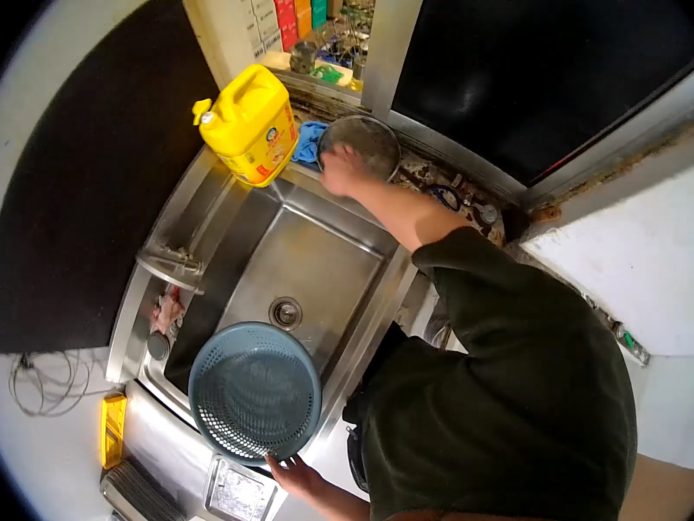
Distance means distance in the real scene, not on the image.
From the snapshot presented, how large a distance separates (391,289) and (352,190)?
25.8cm

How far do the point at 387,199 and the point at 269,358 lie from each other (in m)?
0.48

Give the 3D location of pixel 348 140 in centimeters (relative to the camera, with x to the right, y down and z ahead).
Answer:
(0.0, -32.4, 67.1)

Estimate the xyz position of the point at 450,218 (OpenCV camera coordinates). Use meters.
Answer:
(0.134, -0.056, 0.327)

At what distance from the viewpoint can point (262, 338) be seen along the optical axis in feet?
2.08

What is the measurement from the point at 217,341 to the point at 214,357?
0.136 feet

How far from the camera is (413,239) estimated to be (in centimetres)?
36.4

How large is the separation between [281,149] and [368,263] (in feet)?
2.29

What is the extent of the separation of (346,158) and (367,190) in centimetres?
11.4

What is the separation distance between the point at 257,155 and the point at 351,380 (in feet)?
1.79

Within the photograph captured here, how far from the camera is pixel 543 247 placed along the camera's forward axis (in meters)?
0.57

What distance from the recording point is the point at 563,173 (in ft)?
1.49

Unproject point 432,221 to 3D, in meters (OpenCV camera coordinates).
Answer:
(0.112, -0.052, 0.338)

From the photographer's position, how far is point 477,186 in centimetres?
63.6

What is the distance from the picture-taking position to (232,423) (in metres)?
0.53

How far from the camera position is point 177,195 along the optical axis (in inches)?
20.12

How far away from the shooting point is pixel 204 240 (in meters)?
0.63

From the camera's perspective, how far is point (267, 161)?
1.845 ft
